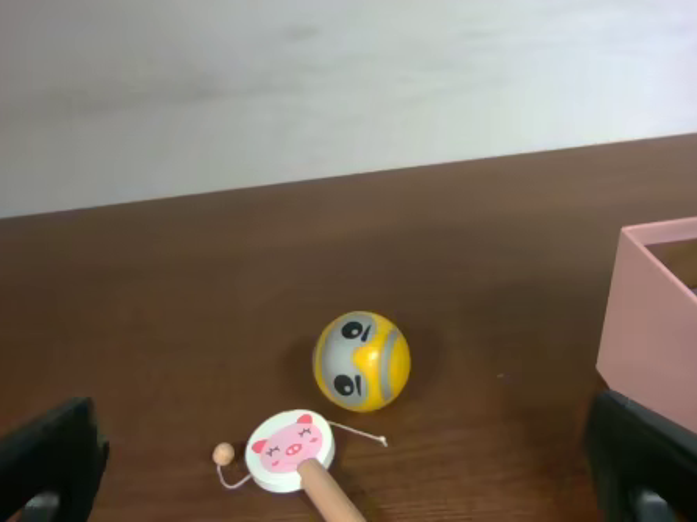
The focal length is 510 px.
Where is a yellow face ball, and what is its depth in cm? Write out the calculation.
Position in the image: (363, 349)
Opposite edges: (326, 396), (396, 327)
Span in pixels = sqrt((396 - 326)^2 + (396 - 327)^2) = 98 px
Physical span: about 5.6 cm
Depth = focal length * physical span / span in pixels = 510 * 5.6 / 98 = 29.1 cm
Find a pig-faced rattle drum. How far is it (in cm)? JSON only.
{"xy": [289, 449], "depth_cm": 28.1}
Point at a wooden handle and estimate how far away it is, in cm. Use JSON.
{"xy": [321, 483], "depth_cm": 25.9}
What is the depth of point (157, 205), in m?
0.635
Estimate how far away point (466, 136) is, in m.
0.620
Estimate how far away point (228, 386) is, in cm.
34.4
